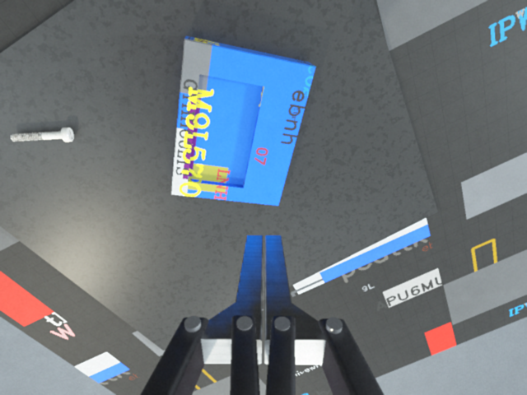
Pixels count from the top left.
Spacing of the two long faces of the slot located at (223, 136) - 0.03 meters
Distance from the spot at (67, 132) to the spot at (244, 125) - 0.09 meters
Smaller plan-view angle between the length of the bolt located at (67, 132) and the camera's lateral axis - 1 deg
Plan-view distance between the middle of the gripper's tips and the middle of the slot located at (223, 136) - 0.03 meters
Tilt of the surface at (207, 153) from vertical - 90 deg
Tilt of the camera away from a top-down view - 32 deg
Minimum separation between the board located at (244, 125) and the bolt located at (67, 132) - 0.05 meters
